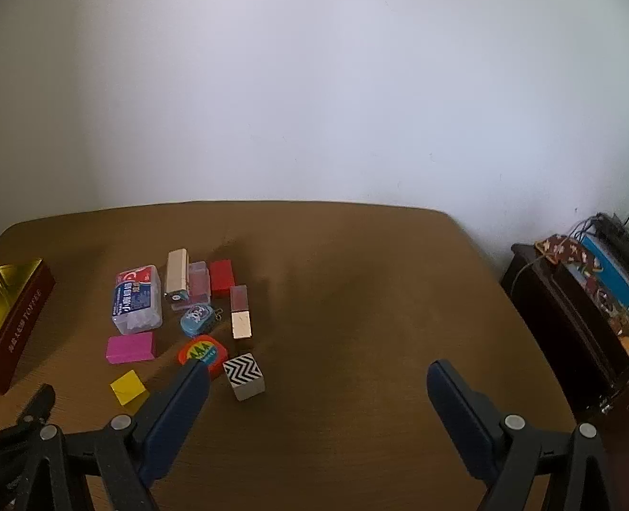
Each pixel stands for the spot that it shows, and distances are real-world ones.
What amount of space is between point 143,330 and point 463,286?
1.472 feet

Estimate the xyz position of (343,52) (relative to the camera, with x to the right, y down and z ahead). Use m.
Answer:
(0.050, -0.364, 0.430)

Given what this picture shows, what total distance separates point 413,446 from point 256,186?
52.4 cm

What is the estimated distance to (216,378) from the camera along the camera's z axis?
0.265m

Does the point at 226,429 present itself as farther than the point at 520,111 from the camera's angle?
No

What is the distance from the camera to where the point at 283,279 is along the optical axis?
1.305 feet

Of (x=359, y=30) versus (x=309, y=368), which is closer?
(x=309, y=368)

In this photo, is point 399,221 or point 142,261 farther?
point 399,221

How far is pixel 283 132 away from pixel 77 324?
476 millimetres

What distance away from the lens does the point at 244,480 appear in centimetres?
18.7

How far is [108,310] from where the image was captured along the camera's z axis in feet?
1.049

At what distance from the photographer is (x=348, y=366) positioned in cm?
29.3

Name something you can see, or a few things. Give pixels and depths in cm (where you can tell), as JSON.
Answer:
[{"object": "dark cabinet", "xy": [574, 328]}, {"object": "zigzag cube", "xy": [244, 376], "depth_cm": 24.2}, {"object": "red block", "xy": [222, 275], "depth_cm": 36.5}, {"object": "cream bar", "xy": [177, 270], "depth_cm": 32.6}, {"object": "pink-and-gold stick", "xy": [240, 310], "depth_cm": 31.4}, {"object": "blue oval case", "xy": [197, 320], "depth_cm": 29.7}]

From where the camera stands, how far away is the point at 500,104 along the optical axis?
47.1cm

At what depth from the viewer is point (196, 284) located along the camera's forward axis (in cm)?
33.7

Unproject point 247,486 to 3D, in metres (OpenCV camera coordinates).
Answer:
(-0.056, 0.190, 0.182)

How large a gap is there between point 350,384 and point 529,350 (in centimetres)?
26.2

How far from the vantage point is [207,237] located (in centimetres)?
46.8
